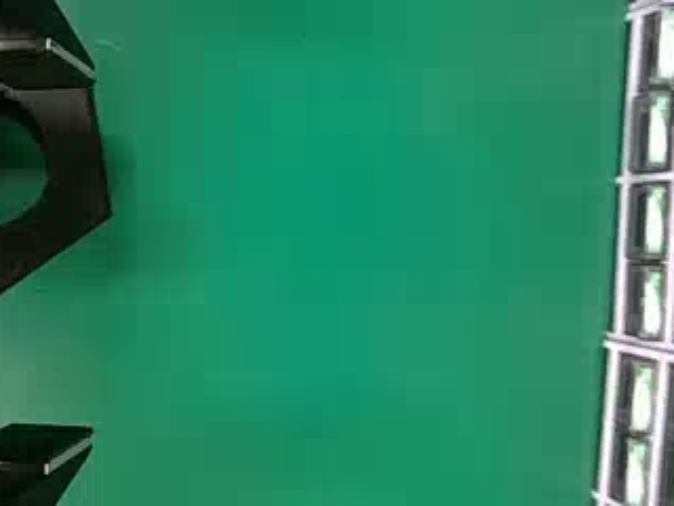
[request] Report the depth value at the point at (502, 323). Roughly is fine.
[reply] Estimated at 429 millimeters.
[request] Estimate how far the point at (502, 323) lies from the point at (453, 283) in the physical scene. Roughly is fine.
[reply] Around 66 millimeters.
[request] How far from the camera would you say the point at (5, 351) is? Roughly is fine.
[reply] That's 307 millimeters.
[request] What's the distance from my viewpoint to the point at (453, 283)? Roughly is fine.
[reply] Approximately 409 millimeters.
[request] the point at (13, 310) vs the point at (514, 176), which is further away
[reply] It would be the point at (514, 176).
[request] How far away from the viewer does the point at (653, 443) sit? Roughly is fine.
[reply] Around 438 millimeters.
